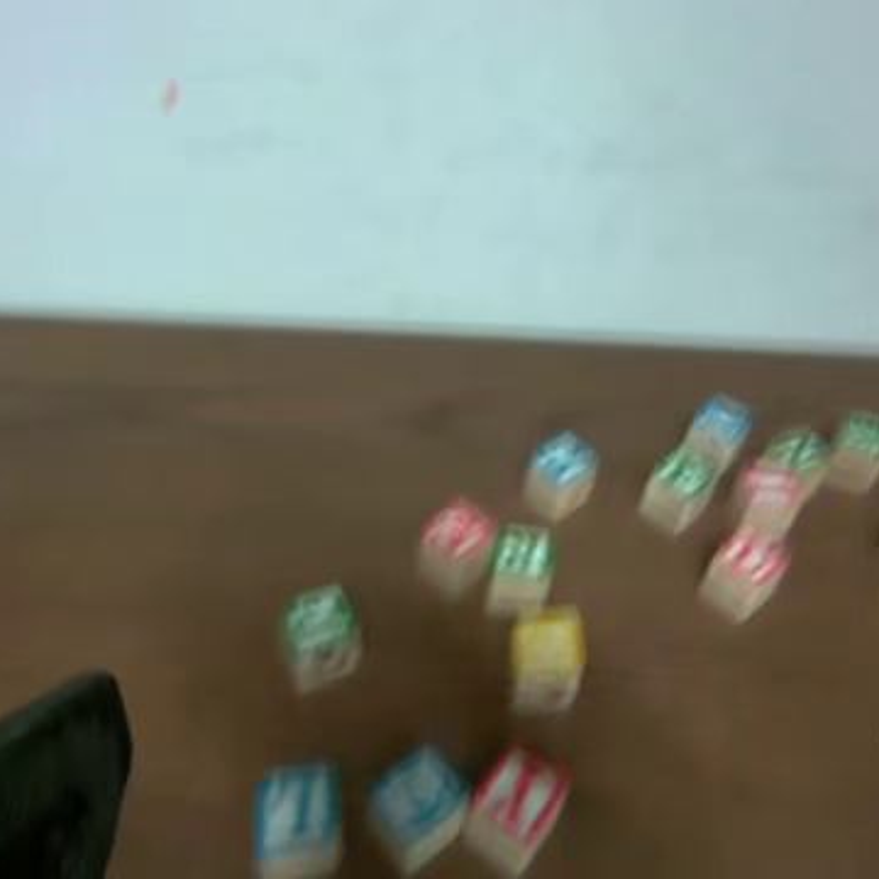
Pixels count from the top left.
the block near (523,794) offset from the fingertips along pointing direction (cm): 16.1
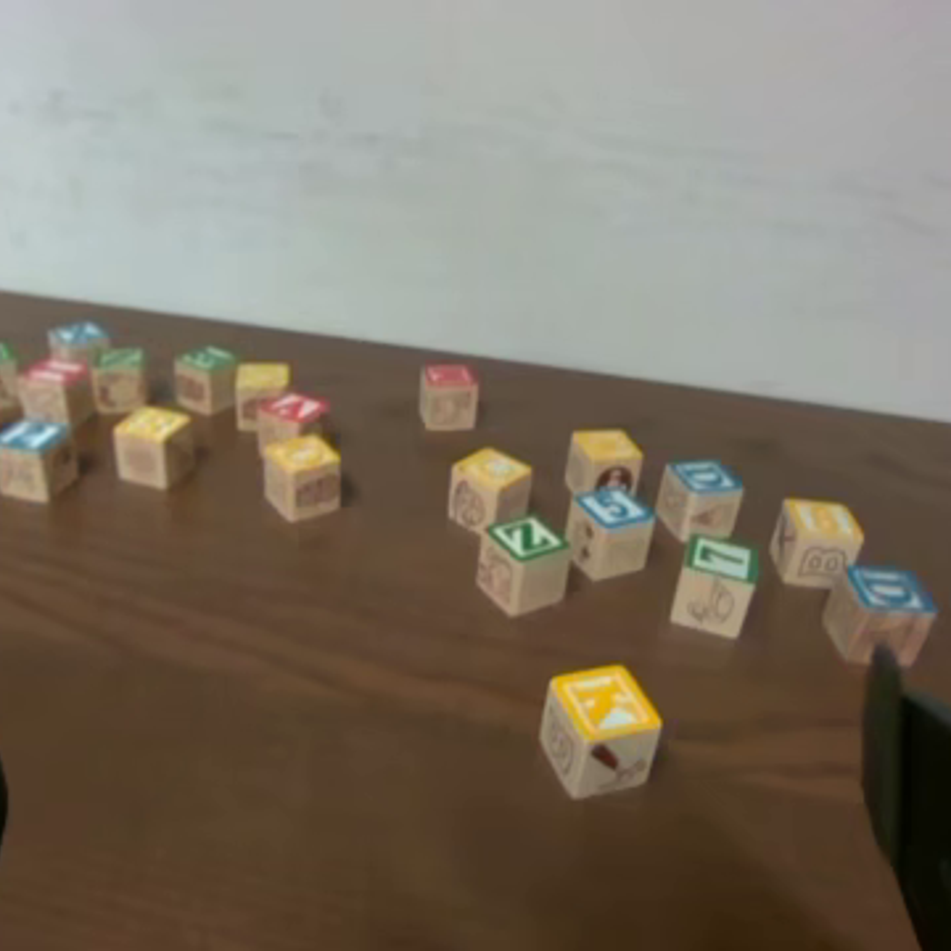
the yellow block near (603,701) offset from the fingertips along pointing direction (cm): 17.0
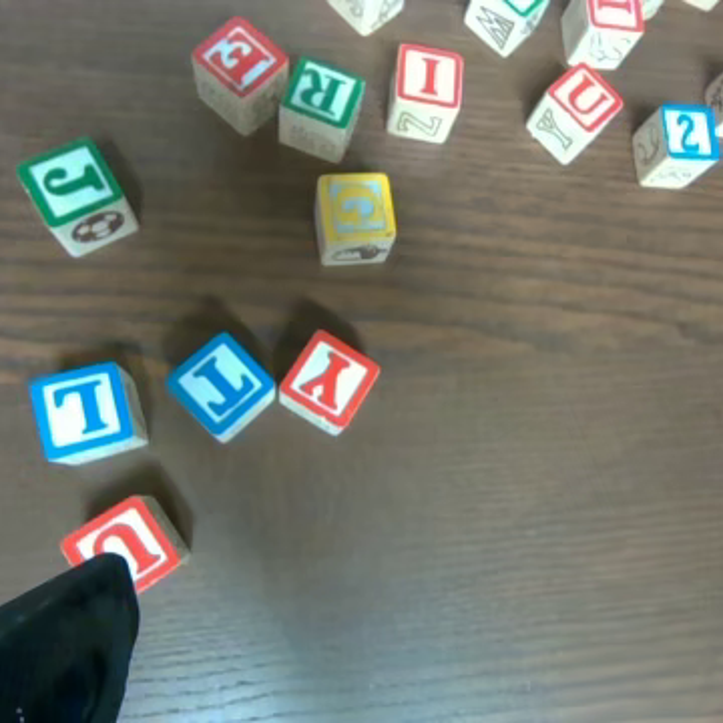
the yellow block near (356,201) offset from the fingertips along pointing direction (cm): 20.6
